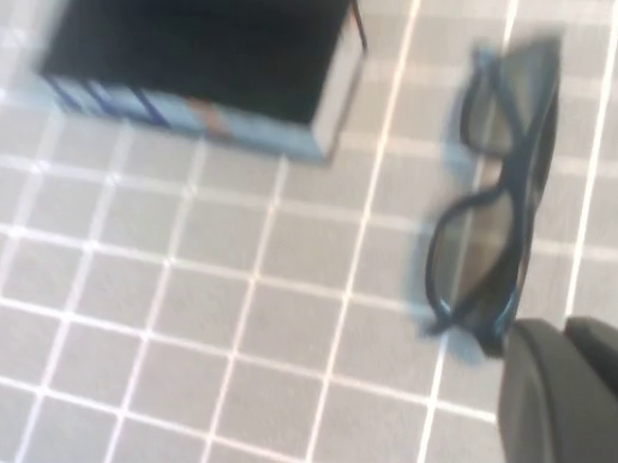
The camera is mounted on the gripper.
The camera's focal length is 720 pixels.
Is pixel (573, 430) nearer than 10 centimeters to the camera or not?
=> Yes.
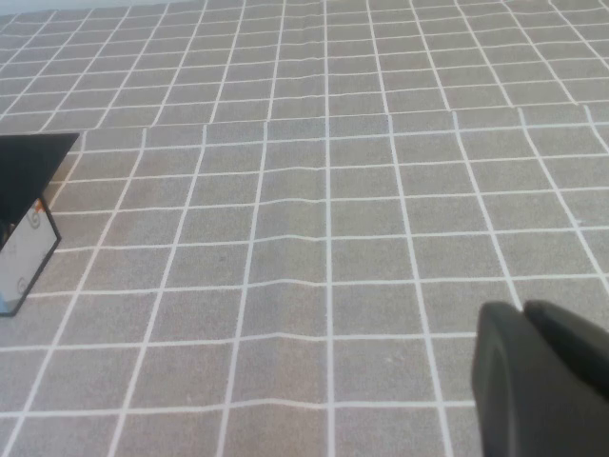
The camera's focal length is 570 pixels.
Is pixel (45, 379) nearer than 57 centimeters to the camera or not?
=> Yes.
